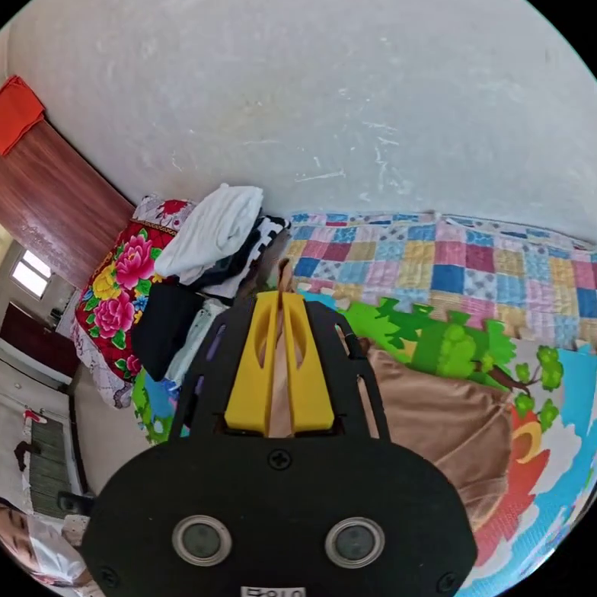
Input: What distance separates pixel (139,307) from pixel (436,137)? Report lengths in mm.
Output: 1500mm
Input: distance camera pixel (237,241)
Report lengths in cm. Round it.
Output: 70cm
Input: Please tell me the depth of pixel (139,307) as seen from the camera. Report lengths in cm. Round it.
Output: 100cm
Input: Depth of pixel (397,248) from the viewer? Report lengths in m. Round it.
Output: 0.68m
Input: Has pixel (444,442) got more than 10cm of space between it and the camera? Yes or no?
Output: Yes
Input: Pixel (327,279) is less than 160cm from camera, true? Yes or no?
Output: Yes
